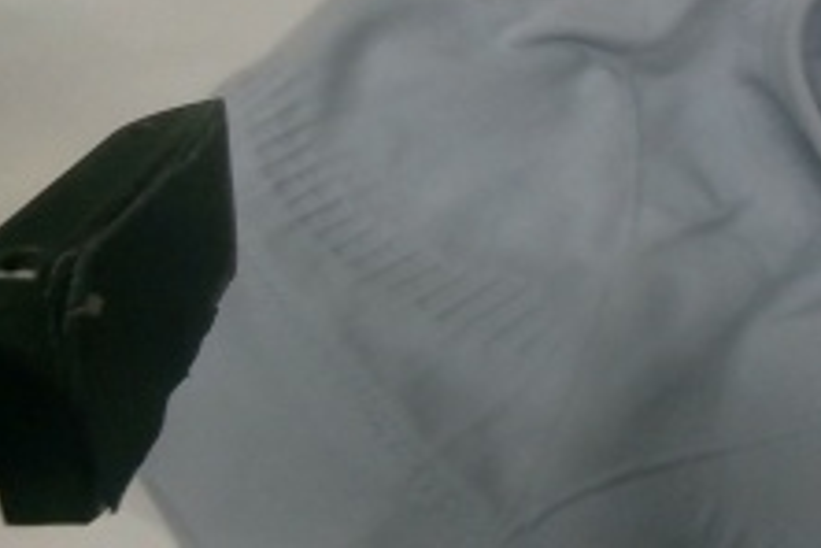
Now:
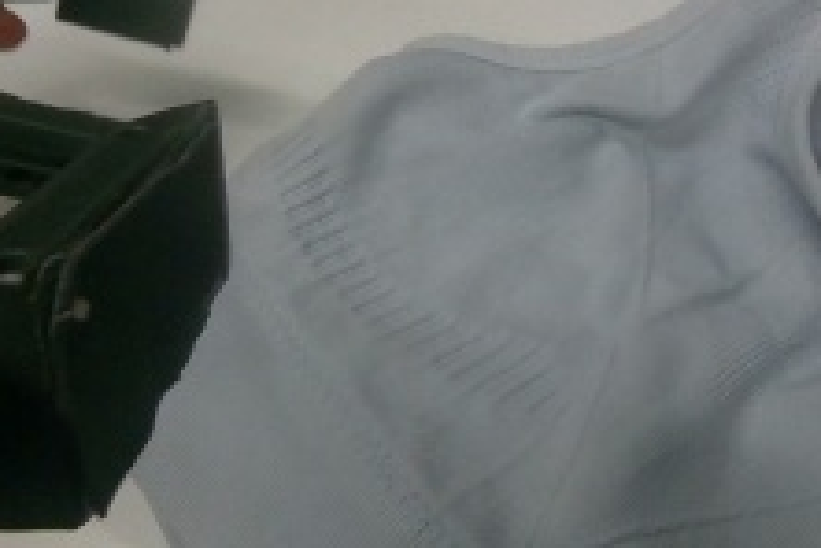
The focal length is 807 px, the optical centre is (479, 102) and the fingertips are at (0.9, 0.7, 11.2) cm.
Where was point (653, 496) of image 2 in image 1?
[650, 433]
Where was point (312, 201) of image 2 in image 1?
[283, 138]
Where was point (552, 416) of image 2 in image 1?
[545, 355]
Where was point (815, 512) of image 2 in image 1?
[811, 442]
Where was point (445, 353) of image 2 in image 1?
[431, 293]
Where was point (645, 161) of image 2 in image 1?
[631, 88]
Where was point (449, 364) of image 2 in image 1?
[435, 305]
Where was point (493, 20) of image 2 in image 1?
out of view
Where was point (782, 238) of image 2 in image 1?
[773, 165]
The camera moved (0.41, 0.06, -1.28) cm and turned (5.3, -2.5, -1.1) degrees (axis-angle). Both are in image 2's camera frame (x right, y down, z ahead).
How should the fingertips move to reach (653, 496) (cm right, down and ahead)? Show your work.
Match in image 1: (650, 433)
Lens distortion: small
Without the rotation = (650, 433) rotated by (-5.3, 2.5, 1.1) degrees = (688, 532)
Parallax in y = 532 - 496 = 36 px
Pixels from centre = 532 - 102 = 430 px
Depth = (focal length · move down - pixels from centre · move ahead) / parallax = (807 · 0.06 - 430 · (-1.28)) / 36 = (48.42 - (-550.4)) / 36 = 598.82 / 36 = 16.6 cm
Right of the camera = (x - centre x) · depth / focal length = (653 - 479) · 16.6 / 807 = 3.6 cm
Down from the camera = (y - centre y) · depth / focal length = (496 - 102) · 16.6 / 807 = 8.1 cm
From the fingertips = (right, down, depth) - fingertips = (3.6, 8.1, 16.6) - (0.9, 0.7, 11.2) = (2.7, 7.4, 5.4) cm
Between the fingers? no
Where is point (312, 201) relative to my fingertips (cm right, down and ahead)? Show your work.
Match in image 1: (283, 138)
Lens distortion: small
Without the rotation = (283, 138) rotated by (-5.3, 2.5, 1.1) degrees = (317, 209)
Parallax in y = 209 - 201 = 8 px, too small to triangulate
Depth ≈ 22.8 cm
Right of the camera = (x - centre x) · depth / focal length = (312 - 479) · 22.8 / 807 = -4.7 cm
Down from the camera = (y - centre y) · depth / focal length = (201 - 102) · 22.8 / 807 = 2.8 cm
From the fingertips = (right, down, depth) - fingertips = (-4.7, 2.8, 22.8) - (0.9, 0.7, 11.2) = (-5.6, 2.1, 11.6) cm
Between the fingers? no
